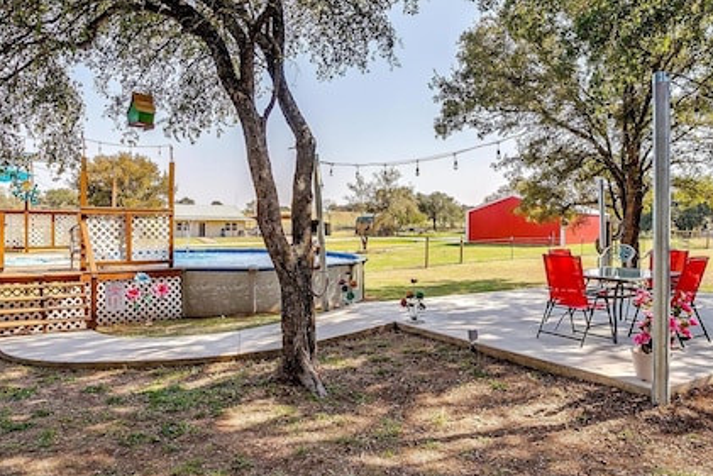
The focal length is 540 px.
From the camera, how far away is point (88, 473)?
10.0ft

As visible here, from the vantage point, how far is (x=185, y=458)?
3.27 m

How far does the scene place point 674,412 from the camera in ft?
13.6

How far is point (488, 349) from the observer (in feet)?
18.4

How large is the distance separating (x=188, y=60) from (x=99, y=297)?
379 centimetres

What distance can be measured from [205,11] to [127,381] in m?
3.37

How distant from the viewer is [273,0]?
168 inches

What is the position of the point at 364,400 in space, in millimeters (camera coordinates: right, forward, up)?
(56, 4378, -1308)

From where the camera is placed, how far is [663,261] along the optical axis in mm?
3966

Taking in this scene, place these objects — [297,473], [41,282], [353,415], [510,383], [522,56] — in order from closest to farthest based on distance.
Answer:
[297,473] → [353,415] → [510,383] → [41,282] → [522,56]

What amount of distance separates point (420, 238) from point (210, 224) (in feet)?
51.4

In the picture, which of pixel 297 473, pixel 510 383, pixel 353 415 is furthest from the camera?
pixel 510 383

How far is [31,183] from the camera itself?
6782mm

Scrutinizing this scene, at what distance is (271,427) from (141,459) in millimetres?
900

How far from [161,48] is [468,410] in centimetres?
470

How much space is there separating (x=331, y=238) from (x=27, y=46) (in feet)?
102

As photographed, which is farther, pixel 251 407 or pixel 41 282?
pixel 41 282

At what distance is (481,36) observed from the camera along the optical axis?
1087 centimetres

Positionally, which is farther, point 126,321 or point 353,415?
point 126,321

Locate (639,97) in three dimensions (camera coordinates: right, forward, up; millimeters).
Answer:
(5066, 9967, 2541)

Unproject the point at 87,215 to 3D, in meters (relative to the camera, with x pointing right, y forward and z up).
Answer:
(-3.96, 7.66, 0.32)

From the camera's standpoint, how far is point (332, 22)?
554 cm
